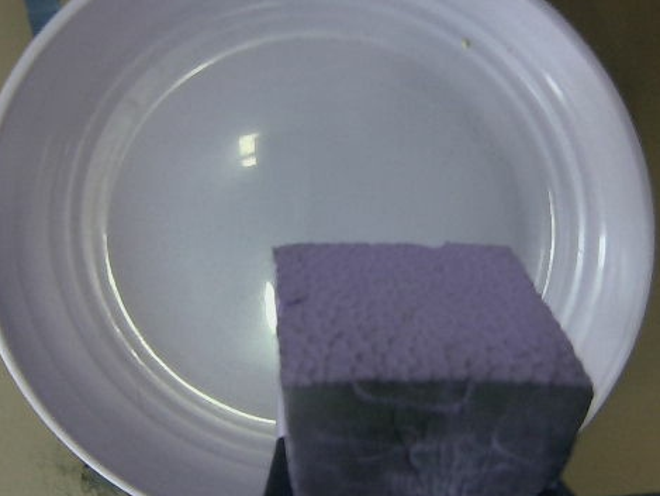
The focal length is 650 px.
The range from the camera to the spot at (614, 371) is 7.9 inches.
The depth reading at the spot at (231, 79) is 7.6 inches.
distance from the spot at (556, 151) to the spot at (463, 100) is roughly 1.3 inches
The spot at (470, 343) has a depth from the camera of 4.6 inches.
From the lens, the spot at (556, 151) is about 7.7 inches away.
